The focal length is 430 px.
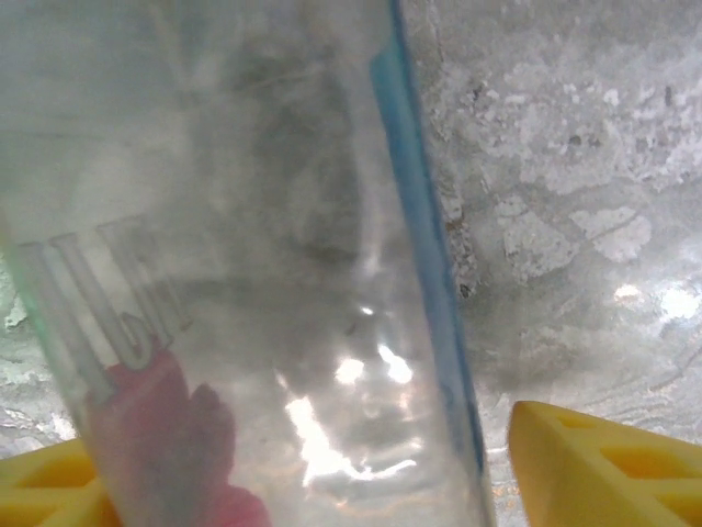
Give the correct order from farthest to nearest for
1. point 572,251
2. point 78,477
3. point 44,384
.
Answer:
point 44,384 > point 572,251 > point 78,477

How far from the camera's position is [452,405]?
4.15 inches

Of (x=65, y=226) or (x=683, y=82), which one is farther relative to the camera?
(x=65, y=226)

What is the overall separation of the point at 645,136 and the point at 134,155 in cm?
11.0

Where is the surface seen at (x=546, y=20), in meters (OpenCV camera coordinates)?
(0.038, -0.047, 0.082)

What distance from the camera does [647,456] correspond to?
2.75 inches

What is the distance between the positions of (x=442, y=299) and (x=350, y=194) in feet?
0.105

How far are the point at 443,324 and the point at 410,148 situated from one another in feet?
0.135

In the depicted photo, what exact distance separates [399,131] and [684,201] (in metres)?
0.061

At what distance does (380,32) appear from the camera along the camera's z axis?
0.085 meters

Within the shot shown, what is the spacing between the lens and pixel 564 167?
0.089 meters

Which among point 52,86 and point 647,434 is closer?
point 647,434

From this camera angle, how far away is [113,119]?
0.095m

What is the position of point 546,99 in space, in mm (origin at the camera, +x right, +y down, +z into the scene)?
(39, -33, 86)

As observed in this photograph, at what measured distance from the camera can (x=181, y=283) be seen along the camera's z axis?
0.343 ft

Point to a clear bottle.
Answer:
[242,220]

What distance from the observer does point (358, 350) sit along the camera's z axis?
0.344 feet

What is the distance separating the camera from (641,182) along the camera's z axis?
88mm
